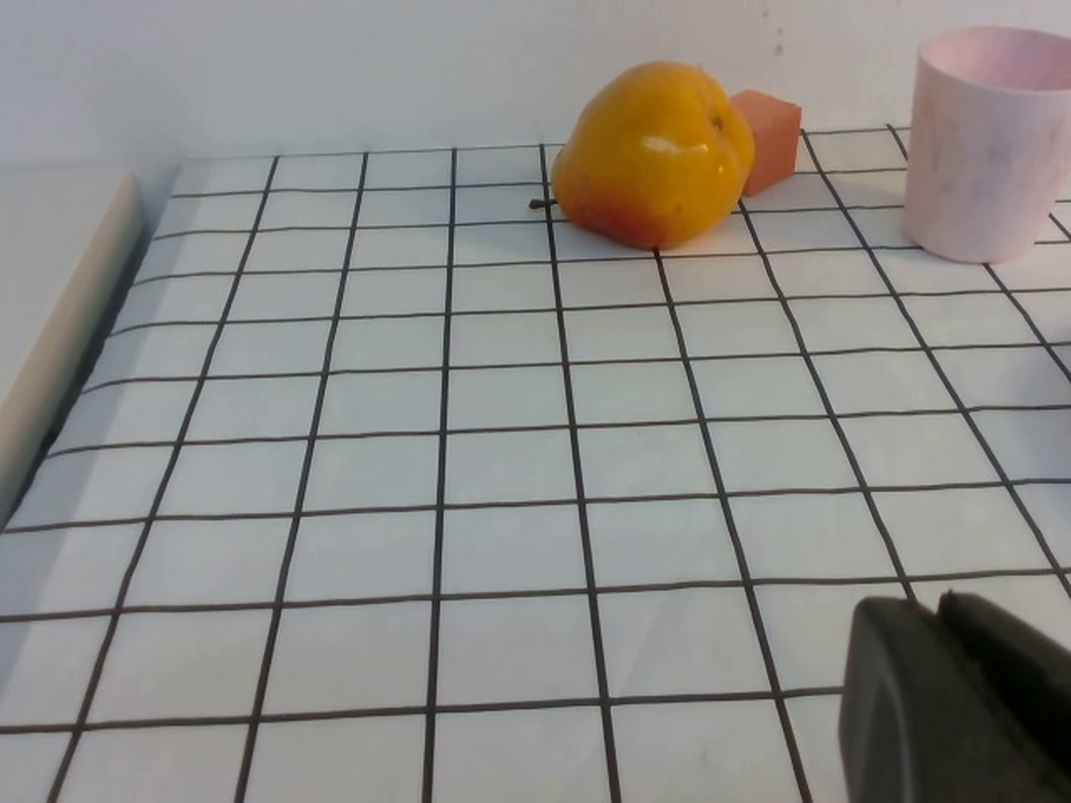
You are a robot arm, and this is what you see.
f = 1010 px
Comparing the cup and the small orange-red block, the more distant object is the small orange-red block.
From the image, the width of the orange fruit is estimated at 8.2 cm.
Relative to the camera, the orange fruit sits at a depth of 44.1 cm.
